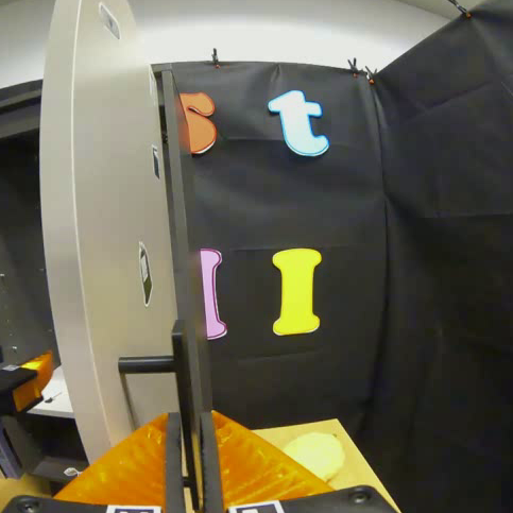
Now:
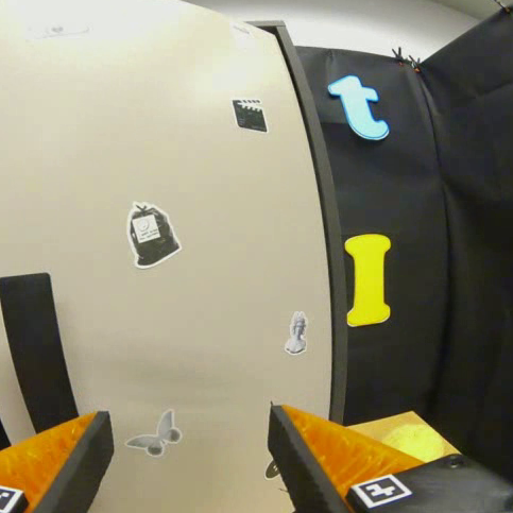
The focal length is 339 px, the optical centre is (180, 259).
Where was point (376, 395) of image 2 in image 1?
[303, 402]
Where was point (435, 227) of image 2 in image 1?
[373, 242]
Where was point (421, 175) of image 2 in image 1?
[362, 191]
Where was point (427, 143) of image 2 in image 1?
[372, 158]
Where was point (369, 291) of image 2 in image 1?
[297, 302]
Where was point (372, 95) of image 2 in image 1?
[315, 109]
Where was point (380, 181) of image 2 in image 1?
[317, 196]
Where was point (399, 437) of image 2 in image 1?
[301, 448]
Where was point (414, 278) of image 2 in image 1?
[348, 292]
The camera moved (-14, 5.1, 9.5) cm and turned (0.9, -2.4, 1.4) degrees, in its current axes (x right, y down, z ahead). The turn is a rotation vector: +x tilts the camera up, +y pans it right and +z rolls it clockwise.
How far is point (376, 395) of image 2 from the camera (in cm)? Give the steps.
Match in image 1: (303, 402)
Lens distortion: too large to triangulate
Depth ≈ 86.5 cm
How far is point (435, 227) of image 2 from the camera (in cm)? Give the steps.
Match in image 1: (373, 242)
Lens distortion: too large to triangulate
Depth ≈ 83.2 cm
